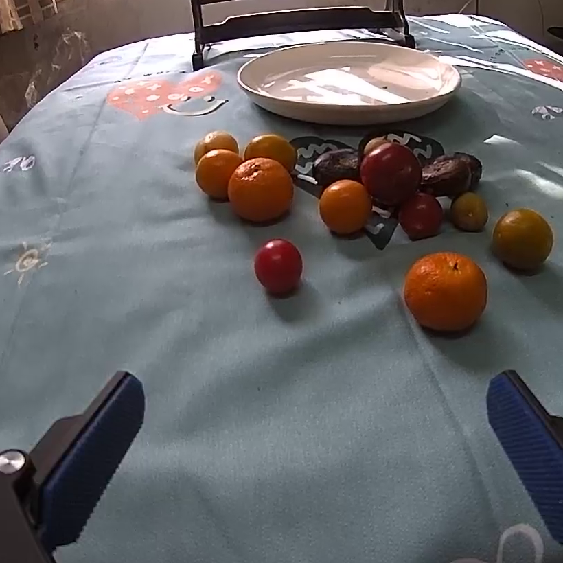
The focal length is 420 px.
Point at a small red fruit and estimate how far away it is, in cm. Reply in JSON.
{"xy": [277, 266], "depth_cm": 23.3}
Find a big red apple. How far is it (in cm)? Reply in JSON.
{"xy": [391, 173], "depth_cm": 25.6}
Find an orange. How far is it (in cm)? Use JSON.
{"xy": [445, 292], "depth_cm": 20.1}
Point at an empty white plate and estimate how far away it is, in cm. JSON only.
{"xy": [349, 84], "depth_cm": 48.4}
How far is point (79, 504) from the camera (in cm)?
6.7
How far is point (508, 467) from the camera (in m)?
0.147
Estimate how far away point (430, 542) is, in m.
0.126
